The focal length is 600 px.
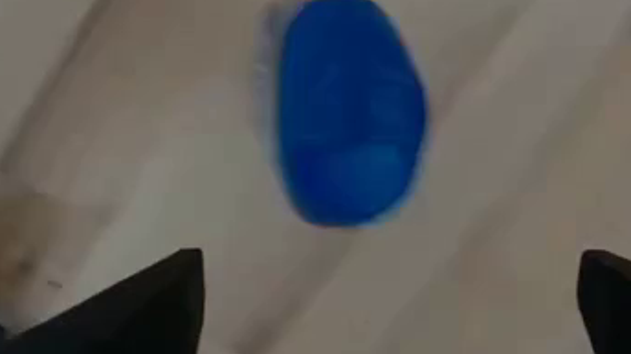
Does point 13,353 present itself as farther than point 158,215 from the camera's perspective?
No

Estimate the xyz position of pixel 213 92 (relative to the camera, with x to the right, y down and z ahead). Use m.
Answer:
(-0.040, -0.033, 0.235)

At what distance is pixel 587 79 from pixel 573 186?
53mm

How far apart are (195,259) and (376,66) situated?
76mm

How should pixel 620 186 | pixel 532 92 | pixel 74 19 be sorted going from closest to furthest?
pixel 74 19 → pixel 532 92 → pixel 620 186

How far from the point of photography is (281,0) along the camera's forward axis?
229mm

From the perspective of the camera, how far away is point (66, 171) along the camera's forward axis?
23.4 centimetres

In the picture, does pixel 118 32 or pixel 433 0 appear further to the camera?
pixel 433 0

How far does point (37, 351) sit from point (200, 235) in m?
0.186

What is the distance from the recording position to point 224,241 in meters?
0.257

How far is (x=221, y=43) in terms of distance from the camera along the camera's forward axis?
23.0cm

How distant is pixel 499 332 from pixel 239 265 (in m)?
0.144

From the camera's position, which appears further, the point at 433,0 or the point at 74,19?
the point at 433,0

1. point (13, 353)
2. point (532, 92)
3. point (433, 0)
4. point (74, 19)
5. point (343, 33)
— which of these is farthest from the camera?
point (532, 92)

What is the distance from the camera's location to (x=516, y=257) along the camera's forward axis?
29.3 cm

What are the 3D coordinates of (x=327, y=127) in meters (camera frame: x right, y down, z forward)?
(0.003, -0.013, 0.151)

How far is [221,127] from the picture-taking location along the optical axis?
0.241 meters

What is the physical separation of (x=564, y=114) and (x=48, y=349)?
0.838ft

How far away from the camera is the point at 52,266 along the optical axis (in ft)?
0.803

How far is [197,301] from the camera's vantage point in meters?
0.104

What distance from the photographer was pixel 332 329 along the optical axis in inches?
11.16

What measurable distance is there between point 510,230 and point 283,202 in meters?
0.115

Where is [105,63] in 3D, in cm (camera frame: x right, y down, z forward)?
(-7.7, -4.2, 22.4)
